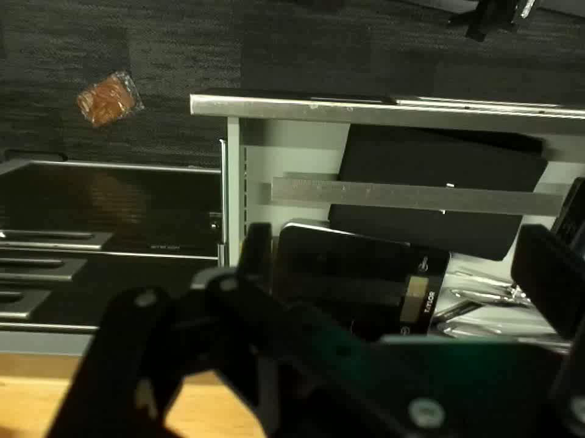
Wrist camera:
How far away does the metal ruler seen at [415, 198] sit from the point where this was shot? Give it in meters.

~0.480 meters.

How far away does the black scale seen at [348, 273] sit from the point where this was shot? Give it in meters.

~0.539 meters.

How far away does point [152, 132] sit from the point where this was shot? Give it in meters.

~1.294 meters.

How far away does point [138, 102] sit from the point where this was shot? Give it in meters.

~1.271 meters.

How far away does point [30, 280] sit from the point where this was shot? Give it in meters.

~0.609 meters.

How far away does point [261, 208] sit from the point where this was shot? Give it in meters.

~0.519 meters.

